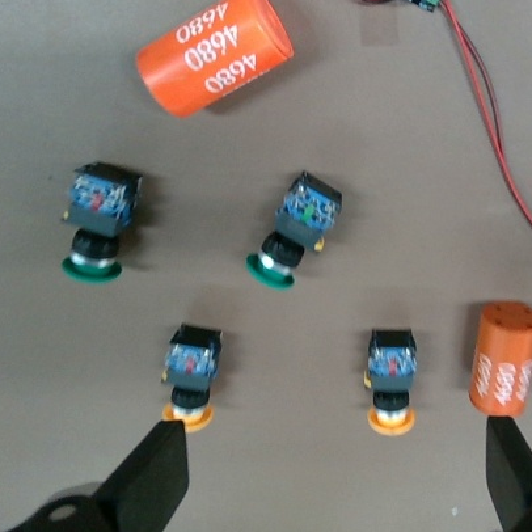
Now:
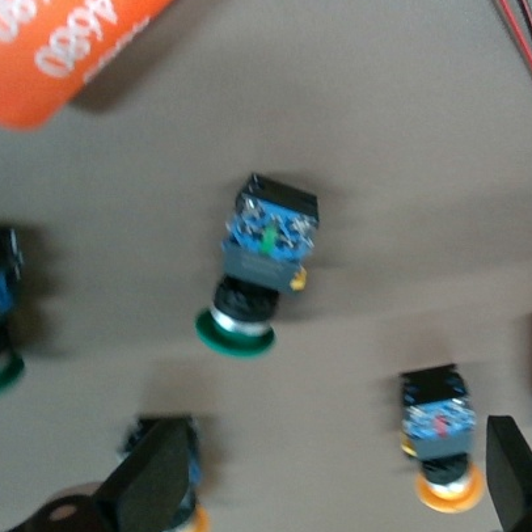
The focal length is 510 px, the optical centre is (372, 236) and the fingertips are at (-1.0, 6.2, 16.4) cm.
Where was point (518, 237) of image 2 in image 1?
[468, 248]
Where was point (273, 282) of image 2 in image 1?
[304, 241]
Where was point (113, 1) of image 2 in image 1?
[256, 59]
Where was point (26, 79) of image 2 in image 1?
[195, 91]
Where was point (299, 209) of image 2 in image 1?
[331, 197]
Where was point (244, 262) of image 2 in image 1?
[289, 225]
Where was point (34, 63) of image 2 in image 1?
[204, 83]
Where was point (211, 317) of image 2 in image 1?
[257, 257]
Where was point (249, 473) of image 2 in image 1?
[249, 384]
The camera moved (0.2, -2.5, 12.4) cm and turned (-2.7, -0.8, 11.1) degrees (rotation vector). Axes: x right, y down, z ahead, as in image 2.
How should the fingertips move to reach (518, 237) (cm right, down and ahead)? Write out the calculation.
In image 1: (468, 248)
Lens distortion: small
Corrected for the turn = (468, 248) rotated by (2.7, 0.8, -11.1) degrees = (474, 205)
Disparity in x = 474 - 518 = -44 px
Pixels from centre = 474 - 372 = 102 px
Depth = (focal length * move right - pixels from centre * move ahead) / disparity = (510 * 0.2 - 102 * 12.4) / (-44) = (102 - 1264.8) / (-44) = -1162.8 / (-44) = 26.4 cm
Right of the camera = (x - centre x) * depth / focal length = (518 - 372) * 26.4 / 510 = 7.6 cm
Down from the camera = (y - centre y) * depth / focal length = (237 - 236) * 26.4 / 510 = 0.1 cm
Offset = (right, down, depth) - fingertips = (7.6, 0.1, 26.4) - (-1.0, 6.2, 16.4) = (8.6, -6.1, 10.0) cm
Between the fingers? no
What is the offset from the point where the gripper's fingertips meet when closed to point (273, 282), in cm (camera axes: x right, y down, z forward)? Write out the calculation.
In image 1: (304, 241)
Lens distortion: small
Corrected for the turn = (304, 241) rotated by (2.7, 0.8, -11.1) degrees = (311, 229)
Disparity in y = 229 - 282 = -53 px
Pixels from centre = 229 - 236 = -7 px
Depth = (focal length * move down - pixels from centre * move ahead) / disparity = (510 * (-2.5) - (-7) * 12.4) / (-53) = (-1275 - (-86.8)) / (-53) = -1188.2 / (-53) = 22.4 cm
Right of the camera = (x - centre x) * depth / focal length = (273 - 372) * 22.4 / 510 = -4.3 cm
Down from the camera = (y - centre y) * depth / focal length = (282 - 236) * 22.4 / 510 = 2.0 cm
Offset = (right, down, depth) - fingertips = (-4.3, 2.0, 22.4) - (-1.0, 6.2, 16.4) = (-3.3, -4.2, 6.0) cm
Between the fingers? no
